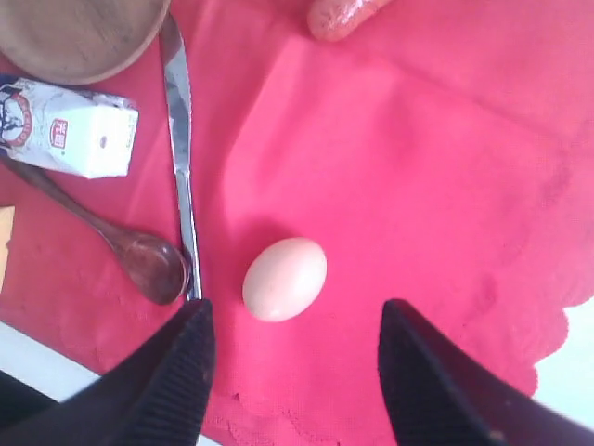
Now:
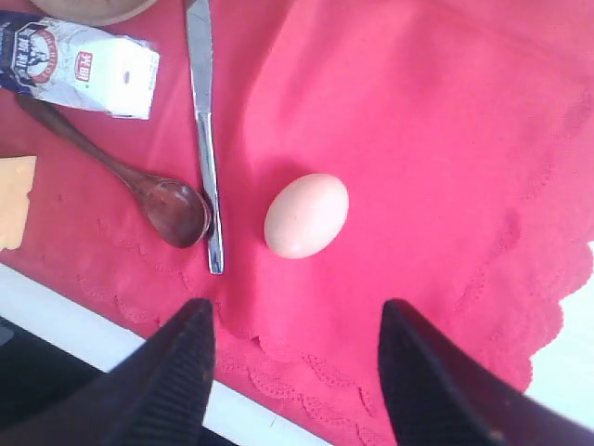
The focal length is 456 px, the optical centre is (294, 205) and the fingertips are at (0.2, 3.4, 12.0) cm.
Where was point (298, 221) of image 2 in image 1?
[277, 285]
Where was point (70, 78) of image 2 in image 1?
[45, 144]
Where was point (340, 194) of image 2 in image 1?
[318, 259]
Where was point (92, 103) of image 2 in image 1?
[68, 168]
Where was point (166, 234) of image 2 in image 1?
[145, 288]
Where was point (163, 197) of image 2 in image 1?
[143, 253]
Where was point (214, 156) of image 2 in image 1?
[194, 213]
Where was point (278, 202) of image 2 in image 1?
[257, 265]
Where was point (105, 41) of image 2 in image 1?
[81, 109]
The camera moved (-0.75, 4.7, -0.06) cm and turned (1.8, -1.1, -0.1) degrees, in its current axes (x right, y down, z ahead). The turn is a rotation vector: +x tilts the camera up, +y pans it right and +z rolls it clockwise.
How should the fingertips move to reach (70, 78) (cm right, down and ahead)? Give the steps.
Same point in image 1: (45, 144)
Lens distortion: small
Corrected for the turn = (45, 144) rotated by (-1.8, 1.1, 0.1) degrees = (57, 159)
Disparity in y = 159 − 78 = 81 px
Pixels from centre = 159 − 205 = -46 px
Depth = (focal length × move down − pixels from centre × move ahead) / disparity = (456 × 4.7 − (-46) × (-0.06)) / 81 = (2143.2 − 2.76) / 81 = 2140.44 / 81 = 26.4 cm
Right of the camera ≈ -12.9 cm
Down from the camera ≈ -7.2 cm
From the fingertips = (right, down, depth) − fingertips = (-12.9, -7.2, 26.4) − (0.2, 3.4, 12.0) = (-13.1, -10.6, 14.4) cm
Is that point where the fingertips would close? no
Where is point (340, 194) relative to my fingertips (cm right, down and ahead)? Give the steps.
Same point in image 1: (318, 259)
Lens distortion: small
Corrected for the turn = (318, 259) rotated by (-1.8, 1.1, 0.1) degrees = (327, 274)
Disparity in y = 274 − 194 = 80 px
Pixels from centre = 274 − 205 = 69 px
Depth = (focal length × move down − pixels from centre × move ahead) / disparity = (456 × 4.7 − 69 × (-0.06)) / 80 = (2143.2 − (-4.14)) / 80 = 2147.34 / 80 = 26.8 cm
Right of the camera = (x − centre x) × depth / focal length = (340 − 294) × 26.8 / 456 = 2.7 cm
Down from the camera = (y − centre y) × depth / focal length = (194 − 205) × 26.8 / 456 = -0.6 cm
From the fingertips = (right, down, depth) − fingertips = (2.7, -0.6, 26.8) − (0.2, 3.4, 12.0) = (2.5, -4.0, 14.8) cm
Is that point where the fingertips would close? no
